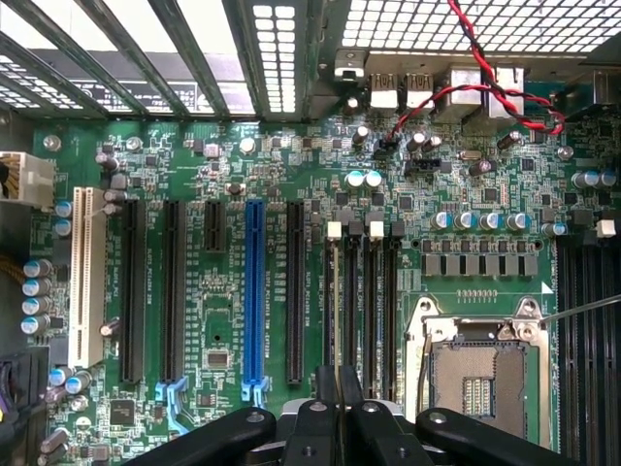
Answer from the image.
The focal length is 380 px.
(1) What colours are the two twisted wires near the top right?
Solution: The twisted wires are red and black.
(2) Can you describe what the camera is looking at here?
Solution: The camera looks into an open computer case at a circuit board covered in slots, connectors and small components. Vented metal runs along the top, with twisted wires hanging down from it. Black gripper fingers reach in from the bottom edge.
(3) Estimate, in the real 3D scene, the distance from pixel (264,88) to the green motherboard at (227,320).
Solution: around 11.5 cm
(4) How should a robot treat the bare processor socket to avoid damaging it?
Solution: Avoid touching its delicate contacts.
